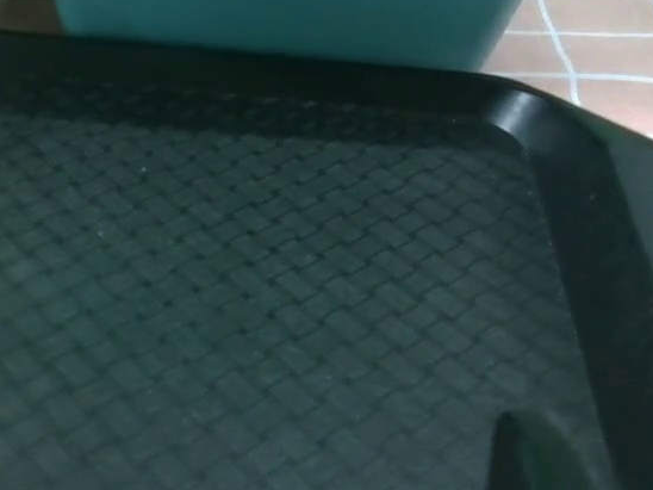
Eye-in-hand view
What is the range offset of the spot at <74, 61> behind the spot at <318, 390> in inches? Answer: Taking the spot at <318, 390> as the reference, the spot at <74, 61> is farther away by 4.0 in.
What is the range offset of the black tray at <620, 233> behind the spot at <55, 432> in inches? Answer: Taking the spot at <55, 432> as the reference, the black tray at <620, 233> is farther away by 2.4 in.
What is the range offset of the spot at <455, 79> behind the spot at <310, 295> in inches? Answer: Taking the spot at <310, 295> as the reference, the spot at <455, 79> is farther away by 3.3 in.
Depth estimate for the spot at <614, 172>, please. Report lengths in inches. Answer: The estimated depth of the spot at <614, 172> from the camera is 14.4 in.
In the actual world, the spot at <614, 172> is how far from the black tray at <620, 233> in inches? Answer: In the real scene, the spot at <614, 172> and the black tray at <620, 233> are separated by 1.1 in, point to point.
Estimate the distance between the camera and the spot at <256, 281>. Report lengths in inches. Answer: The spot at <256, 281> sits 13.4 in from the camera.
